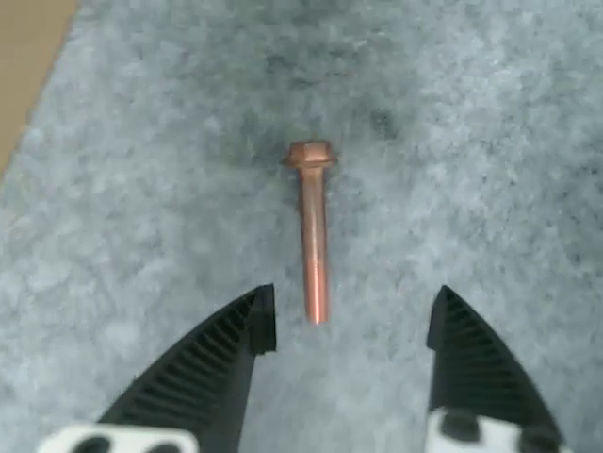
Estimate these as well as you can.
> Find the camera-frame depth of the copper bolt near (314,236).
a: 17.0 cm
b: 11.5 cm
a
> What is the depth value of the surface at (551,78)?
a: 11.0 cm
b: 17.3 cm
b
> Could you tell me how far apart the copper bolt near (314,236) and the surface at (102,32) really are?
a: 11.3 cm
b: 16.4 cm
a
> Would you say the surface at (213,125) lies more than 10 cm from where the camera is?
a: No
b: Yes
b
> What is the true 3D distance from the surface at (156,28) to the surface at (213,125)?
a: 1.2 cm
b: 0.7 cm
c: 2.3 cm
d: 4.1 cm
d
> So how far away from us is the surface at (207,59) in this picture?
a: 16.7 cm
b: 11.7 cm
a
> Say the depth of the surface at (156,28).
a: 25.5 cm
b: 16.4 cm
b
